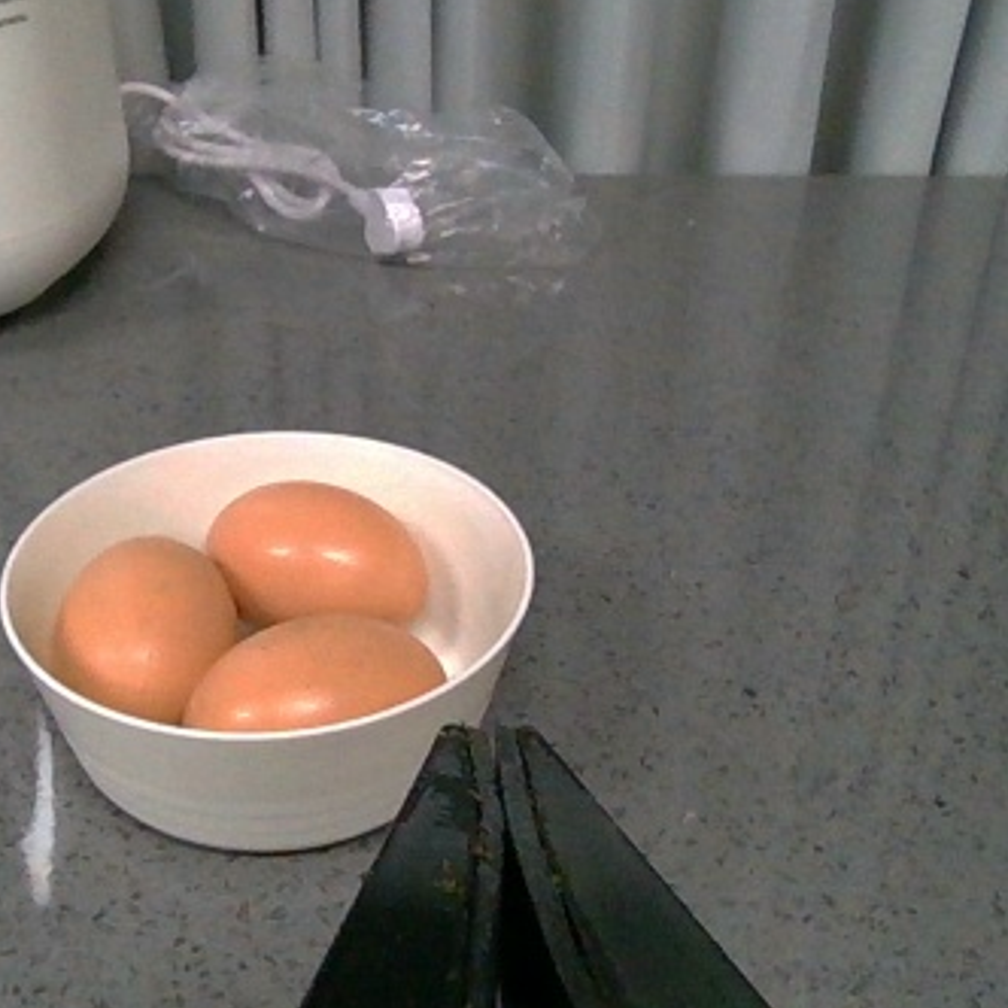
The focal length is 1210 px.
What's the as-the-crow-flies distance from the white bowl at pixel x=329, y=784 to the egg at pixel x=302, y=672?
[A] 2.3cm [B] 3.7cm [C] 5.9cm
[A]
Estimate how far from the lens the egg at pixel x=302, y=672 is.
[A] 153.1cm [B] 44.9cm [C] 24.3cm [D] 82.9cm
[C]
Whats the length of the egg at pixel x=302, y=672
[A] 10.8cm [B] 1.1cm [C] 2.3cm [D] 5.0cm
[D]
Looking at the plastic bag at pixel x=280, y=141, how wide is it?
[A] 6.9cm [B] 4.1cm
[A]
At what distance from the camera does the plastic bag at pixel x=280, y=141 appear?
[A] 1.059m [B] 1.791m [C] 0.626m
[C]
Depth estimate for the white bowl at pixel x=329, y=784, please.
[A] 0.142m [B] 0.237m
[B]
